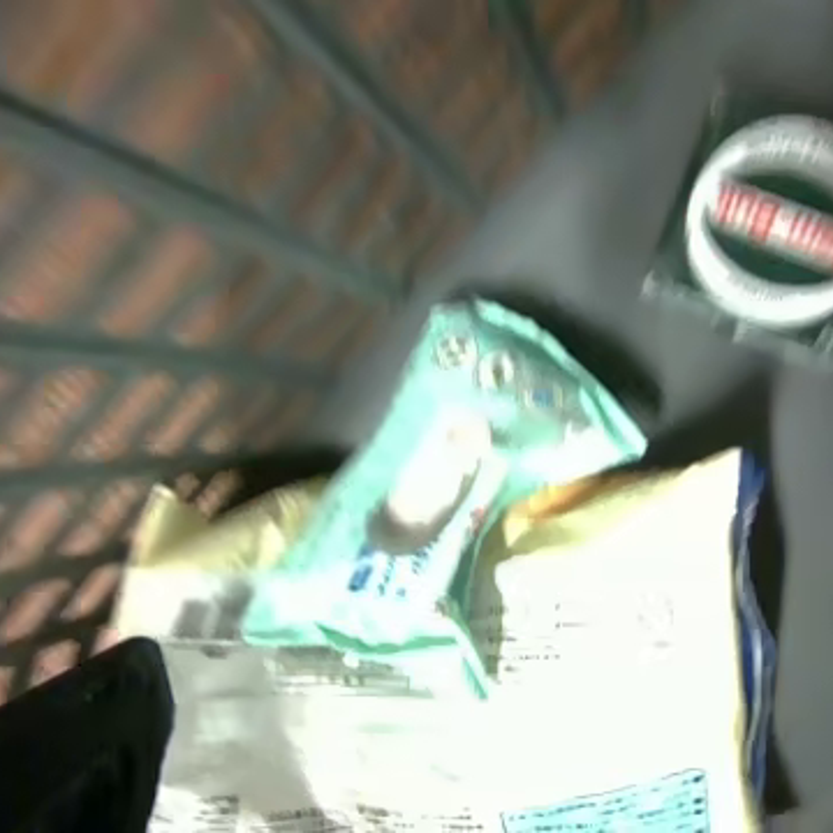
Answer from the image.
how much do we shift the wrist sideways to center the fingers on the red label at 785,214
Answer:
right by 7.4 cm
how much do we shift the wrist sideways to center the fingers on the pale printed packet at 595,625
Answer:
right by 2.0 cm
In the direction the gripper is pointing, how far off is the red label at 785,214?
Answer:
14.9 cm
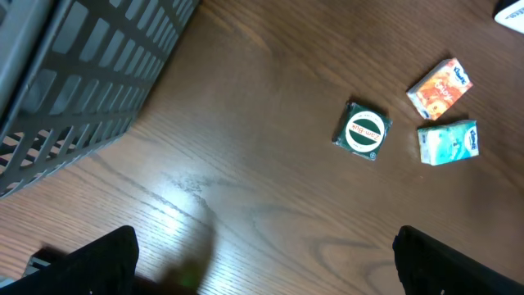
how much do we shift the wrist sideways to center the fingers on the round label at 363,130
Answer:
right by 13.5 cm
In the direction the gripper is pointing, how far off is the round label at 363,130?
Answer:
26.6 cm
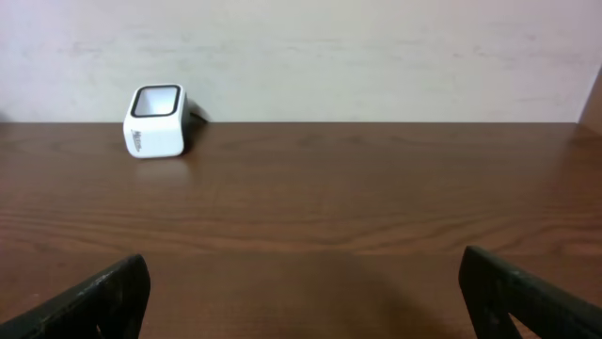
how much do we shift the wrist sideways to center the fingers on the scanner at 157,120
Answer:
left by 21.7 cm
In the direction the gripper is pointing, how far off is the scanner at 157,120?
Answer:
37.9 cm
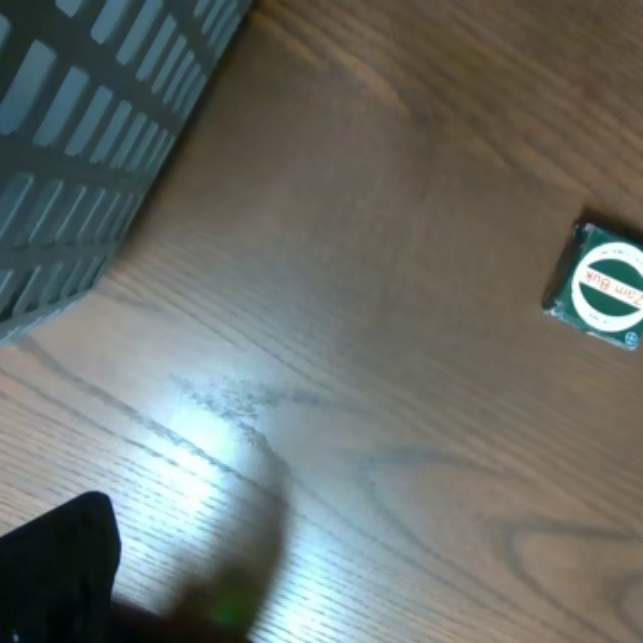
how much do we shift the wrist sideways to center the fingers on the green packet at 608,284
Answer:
right by 13.4 cm
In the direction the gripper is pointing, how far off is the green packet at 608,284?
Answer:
26.5 cm
